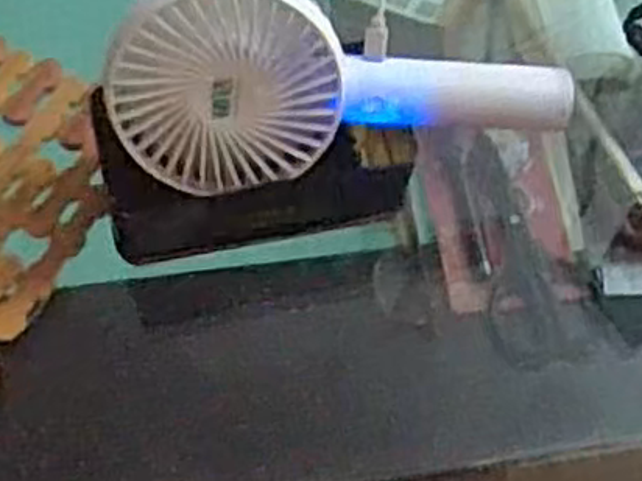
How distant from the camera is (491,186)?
735 millimetres

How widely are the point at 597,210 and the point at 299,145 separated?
0.321 metres

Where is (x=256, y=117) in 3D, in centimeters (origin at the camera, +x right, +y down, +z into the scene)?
(-2.8, -5.4, 45.7)

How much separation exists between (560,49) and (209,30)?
0.428 metres

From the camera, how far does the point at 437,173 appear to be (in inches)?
29.48

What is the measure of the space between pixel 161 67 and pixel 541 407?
381mm

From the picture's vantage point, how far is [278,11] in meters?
0.434

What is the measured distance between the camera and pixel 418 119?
47.1 cm

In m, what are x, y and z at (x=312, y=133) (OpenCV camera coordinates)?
(-0.004, -0.048, 0.465)

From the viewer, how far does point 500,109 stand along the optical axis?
0.476m

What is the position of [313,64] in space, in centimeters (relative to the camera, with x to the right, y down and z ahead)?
(-0.3, -7.6, 44.7)

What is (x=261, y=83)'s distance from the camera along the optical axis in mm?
449

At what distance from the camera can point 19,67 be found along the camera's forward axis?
56.8 cm

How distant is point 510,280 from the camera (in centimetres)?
70.7

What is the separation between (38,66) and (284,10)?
196 mm

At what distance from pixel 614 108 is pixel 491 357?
221 millimetres

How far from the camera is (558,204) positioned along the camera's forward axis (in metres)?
0.741
